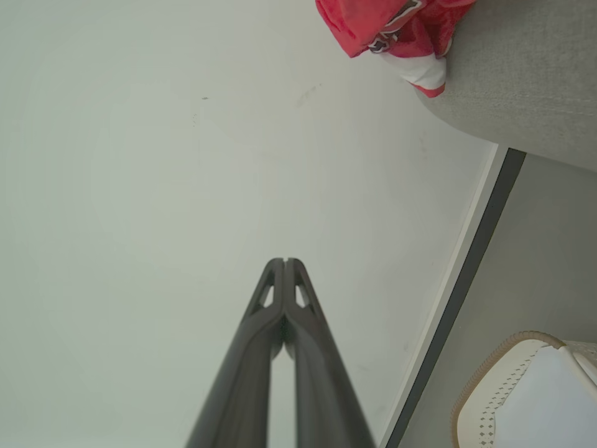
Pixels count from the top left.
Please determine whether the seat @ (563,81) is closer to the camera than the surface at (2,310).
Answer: Yes
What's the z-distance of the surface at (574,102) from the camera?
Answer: 18.0 cm
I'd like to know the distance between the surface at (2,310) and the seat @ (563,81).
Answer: 93.9 cm
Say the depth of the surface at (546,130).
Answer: 21.9 cm
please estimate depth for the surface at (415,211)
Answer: 60.9 cm
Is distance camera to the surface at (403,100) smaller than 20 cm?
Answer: No
